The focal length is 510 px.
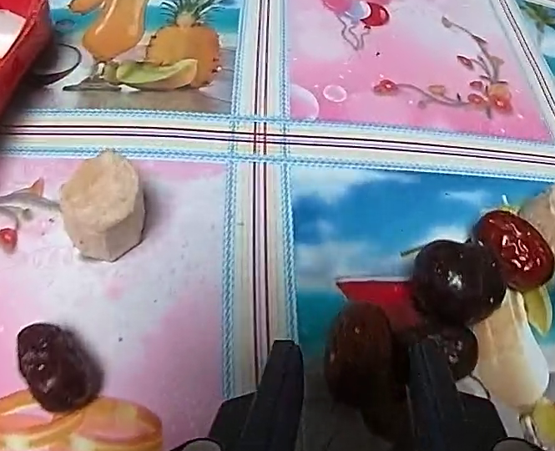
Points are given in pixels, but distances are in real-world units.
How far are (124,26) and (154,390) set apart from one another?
0.540ft

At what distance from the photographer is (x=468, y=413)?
0.284ft

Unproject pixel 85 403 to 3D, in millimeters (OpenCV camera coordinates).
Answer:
(-56, 50, 133)

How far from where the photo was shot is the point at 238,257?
16.4cm

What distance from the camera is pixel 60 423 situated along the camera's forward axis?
12.9cm

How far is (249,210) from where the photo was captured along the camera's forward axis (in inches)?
6.84

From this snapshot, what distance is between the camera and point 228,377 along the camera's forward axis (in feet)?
0.47

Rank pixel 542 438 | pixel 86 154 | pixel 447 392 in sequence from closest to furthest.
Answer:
pixel 447 392 → pixel 542 438 → pixel 86 154

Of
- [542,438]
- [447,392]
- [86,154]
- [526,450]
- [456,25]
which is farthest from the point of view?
[456,25]

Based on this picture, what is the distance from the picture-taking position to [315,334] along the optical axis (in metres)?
0.15

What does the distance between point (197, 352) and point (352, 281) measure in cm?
5.4

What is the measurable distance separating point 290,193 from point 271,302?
0.04 meters

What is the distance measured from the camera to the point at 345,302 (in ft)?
0.52

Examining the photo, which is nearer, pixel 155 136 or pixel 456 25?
pixel 155 136

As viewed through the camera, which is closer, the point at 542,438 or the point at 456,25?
the point at 542,438

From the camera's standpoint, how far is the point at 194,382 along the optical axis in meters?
0.14

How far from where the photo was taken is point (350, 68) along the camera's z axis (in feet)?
0.72

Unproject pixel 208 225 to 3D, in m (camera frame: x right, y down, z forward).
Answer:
(-0.023, 0.000, 0.169)

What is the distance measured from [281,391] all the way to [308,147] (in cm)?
11.1

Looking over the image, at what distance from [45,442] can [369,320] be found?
98mm

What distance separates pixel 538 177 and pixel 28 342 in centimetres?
20.0

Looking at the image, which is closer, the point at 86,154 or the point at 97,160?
the point at 97,160

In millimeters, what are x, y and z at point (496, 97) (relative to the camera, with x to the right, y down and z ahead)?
(102, -61, 223)
